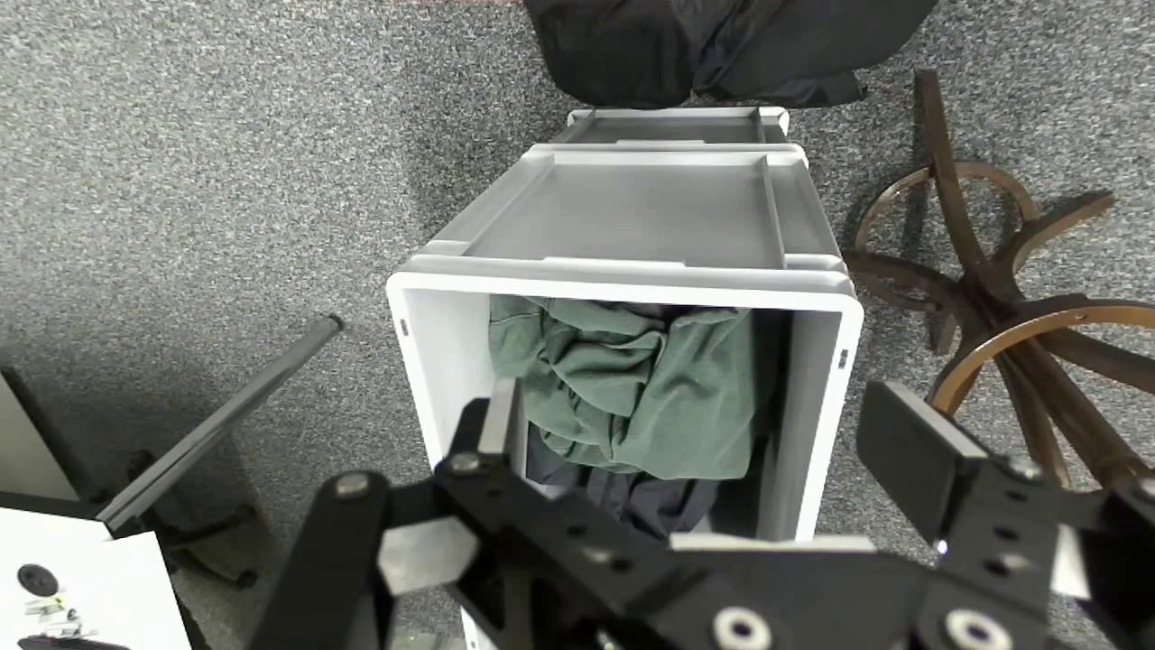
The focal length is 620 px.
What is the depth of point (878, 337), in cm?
125.2
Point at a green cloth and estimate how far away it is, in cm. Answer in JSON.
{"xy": [639, 385], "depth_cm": 66.9}
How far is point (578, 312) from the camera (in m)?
0.670
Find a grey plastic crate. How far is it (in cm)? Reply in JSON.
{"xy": [747, 125], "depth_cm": 103.4}
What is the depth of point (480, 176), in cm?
127.2
